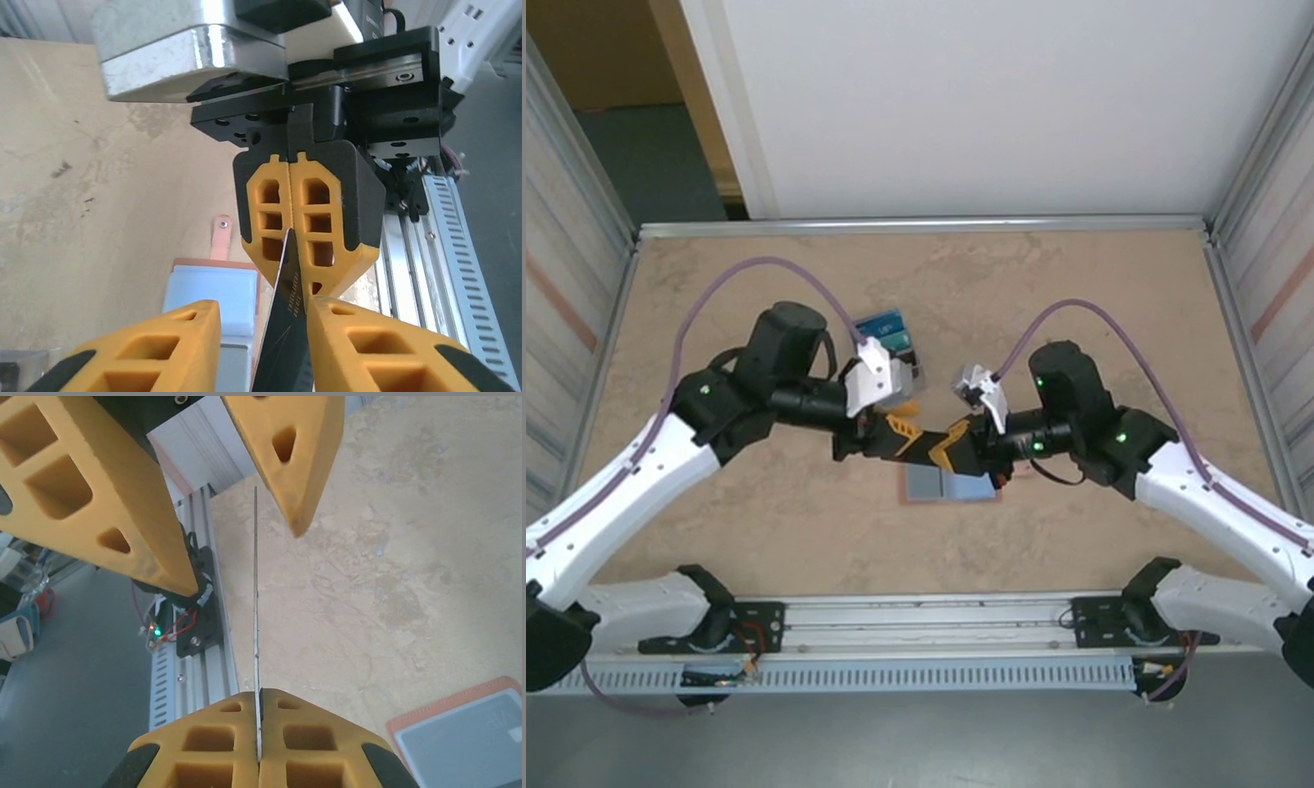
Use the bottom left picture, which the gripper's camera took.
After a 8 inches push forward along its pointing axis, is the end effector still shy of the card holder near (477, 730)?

no

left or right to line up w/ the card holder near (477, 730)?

I'd say right.

